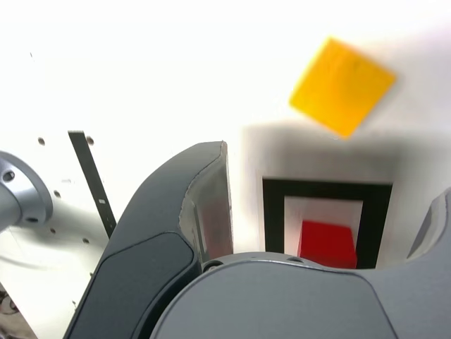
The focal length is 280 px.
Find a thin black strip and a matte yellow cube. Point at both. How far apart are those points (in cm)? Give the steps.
Thin black strip: at (82, 150), depth ≈ 27.5 cm
Matte yellow cube: at (343, 84), depth ≈ 14.5 cm
Gap in the image plane ≈ 20.7 cm
Depth gap = 27.5 - 14.5 = 13.0 cm
Straight-line distance = √(gap in the image plane² + depth gap²) = √(20.7² + 13.0²) = 24.4 cm
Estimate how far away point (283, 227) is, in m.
0.249
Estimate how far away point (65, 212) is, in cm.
33.1
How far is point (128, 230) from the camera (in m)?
0.077
